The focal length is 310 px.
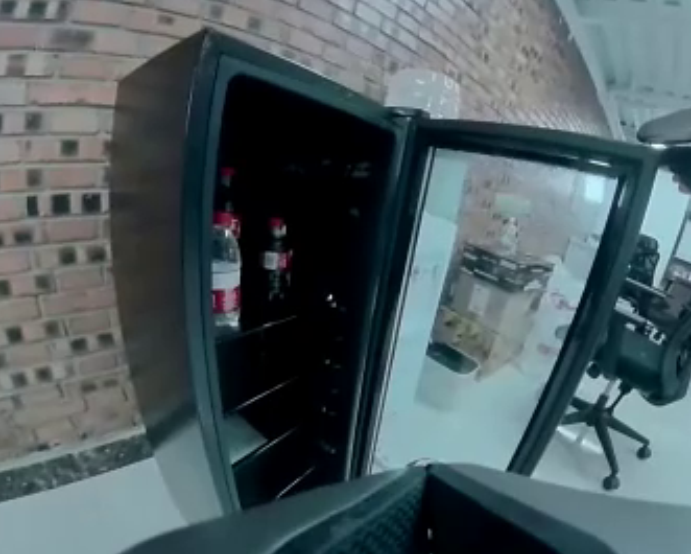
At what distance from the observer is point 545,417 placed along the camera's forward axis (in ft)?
1.207

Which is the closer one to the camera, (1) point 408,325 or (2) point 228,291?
(2) point 228,291

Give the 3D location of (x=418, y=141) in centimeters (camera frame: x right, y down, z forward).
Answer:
(11.4, -22.8, 49.9)

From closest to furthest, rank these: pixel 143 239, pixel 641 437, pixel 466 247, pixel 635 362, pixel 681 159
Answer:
pixel 681 159
pixel 143 239
pixel 466 247
pixel 635 362
pixel 641 437

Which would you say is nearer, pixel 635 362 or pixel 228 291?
pixel 228 291

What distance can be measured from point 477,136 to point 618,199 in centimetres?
21.3

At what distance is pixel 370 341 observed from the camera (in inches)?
24.89

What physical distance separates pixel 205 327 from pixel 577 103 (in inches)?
130.61

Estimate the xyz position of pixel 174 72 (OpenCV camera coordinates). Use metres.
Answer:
(-0.188, -0.212, 0.298)

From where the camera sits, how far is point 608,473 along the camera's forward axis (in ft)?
3.017

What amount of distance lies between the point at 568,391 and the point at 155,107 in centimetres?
62.8

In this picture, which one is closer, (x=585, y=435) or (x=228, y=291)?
(x=228, y=291)

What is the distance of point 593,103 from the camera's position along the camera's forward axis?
2508mm

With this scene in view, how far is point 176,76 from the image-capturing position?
294 mm

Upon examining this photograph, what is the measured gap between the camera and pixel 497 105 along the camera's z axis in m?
1.511

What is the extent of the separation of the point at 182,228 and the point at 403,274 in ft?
1.221

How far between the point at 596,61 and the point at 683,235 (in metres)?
3.221

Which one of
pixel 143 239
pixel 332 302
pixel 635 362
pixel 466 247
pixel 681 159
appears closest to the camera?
pixel 681 159

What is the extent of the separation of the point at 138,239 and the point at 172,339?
0.145 metres

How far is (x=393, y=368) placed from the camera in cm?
64.6

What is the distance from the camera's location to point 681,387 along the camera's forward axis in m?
0.718

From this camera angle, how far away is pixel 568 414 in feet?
3.747

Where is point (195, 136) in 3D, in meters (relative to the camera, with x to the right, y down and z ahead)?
(-0.150, -0.135, 0.297)
